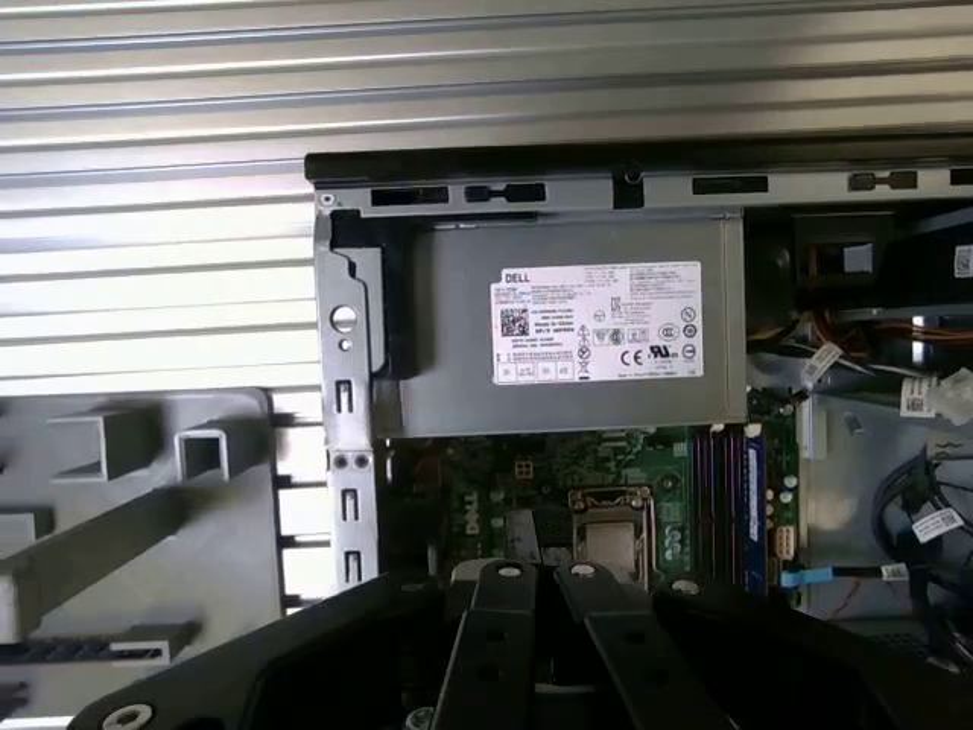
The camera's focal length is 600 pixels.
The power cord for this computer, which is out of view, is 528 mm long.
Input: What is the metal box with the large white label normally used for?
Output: Supplying power to the computer
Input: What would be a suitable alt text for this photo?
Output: A black robot gripper reaches over an opened desktop computer on a ribbed metallic surface.
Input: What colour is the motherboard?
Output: Green
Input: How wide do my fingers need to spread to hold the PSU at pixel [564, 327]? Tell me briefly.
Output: About 7.7 cm, judging by the image.
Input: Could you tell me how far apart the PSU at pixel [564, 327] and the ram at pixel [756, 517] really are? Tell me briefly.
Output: About 20.3 cm, straight-line.
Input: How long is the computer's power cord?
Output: 528 mm
